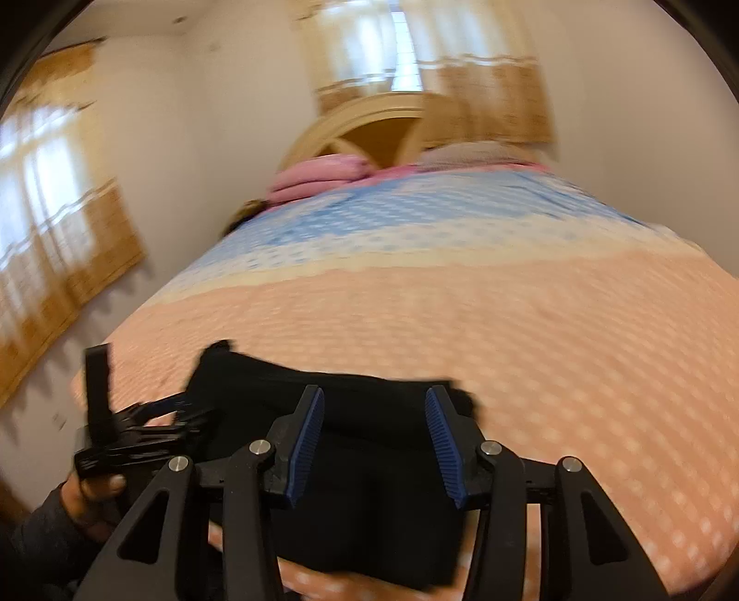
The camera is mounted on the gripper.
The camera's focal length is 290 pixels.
the camera and point [154, 377] more than 80 cm apart? Reply YES or NO.
=> NO
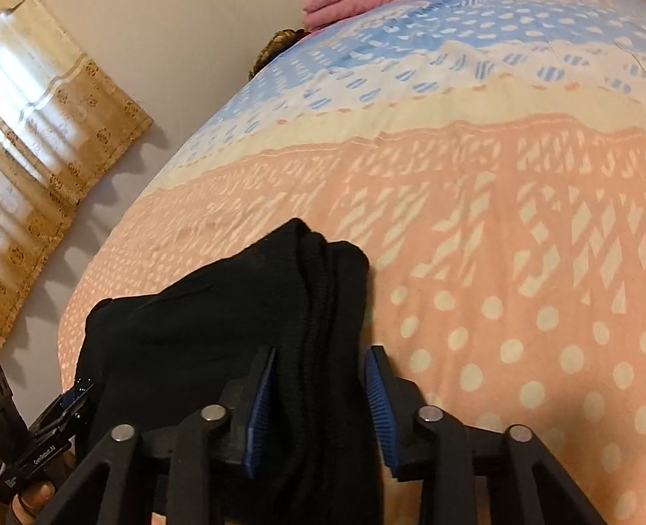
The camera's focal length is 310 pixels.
the camera and point [82, 226] more than 60 cm apart? Reply YES or NO.
=> YES
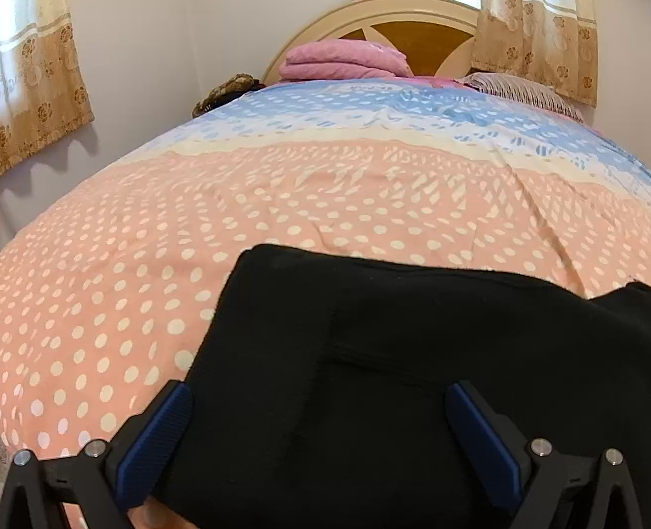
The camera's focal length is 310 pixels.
the camera and point [413, 379] more than 20 cm apart? Reply YES or NO.
=> NO
